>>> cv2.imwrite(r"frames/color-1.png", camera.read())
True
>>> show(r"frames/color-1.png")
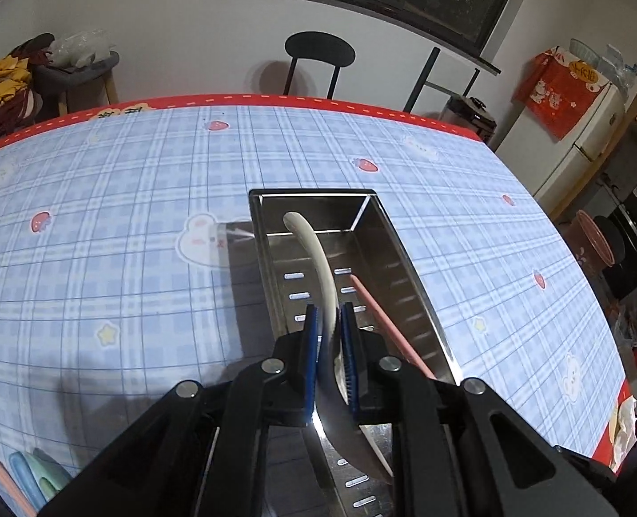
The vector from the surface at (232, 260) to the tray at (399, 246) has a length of 115mm.
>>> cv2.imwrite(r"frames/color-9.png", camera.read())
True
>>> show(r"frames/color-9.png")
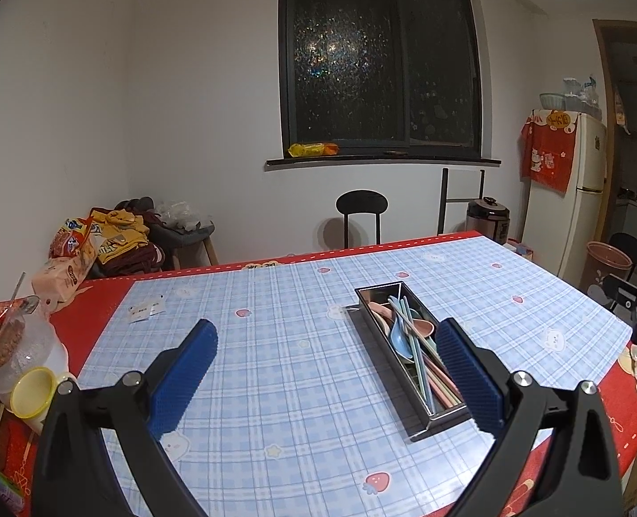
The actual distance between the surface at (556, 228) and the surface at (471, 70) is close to 1267mm.
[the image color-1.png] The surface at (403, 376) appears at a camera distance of 73mm.
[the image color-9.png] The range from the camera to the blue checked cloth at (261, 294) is 554mm.
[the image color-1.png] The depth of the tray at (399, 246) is 179mm.
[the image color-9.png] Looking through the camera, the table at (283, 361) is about 385mm away.
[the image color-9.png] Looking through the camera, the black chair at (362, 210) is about 1282mm away.
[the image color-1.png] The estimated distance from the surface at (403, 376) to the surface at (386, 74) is 1342mm.
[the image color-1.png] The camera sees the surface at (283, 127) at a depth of 306mm.
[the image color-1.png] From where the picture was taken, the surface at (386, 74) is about 1037mm away.
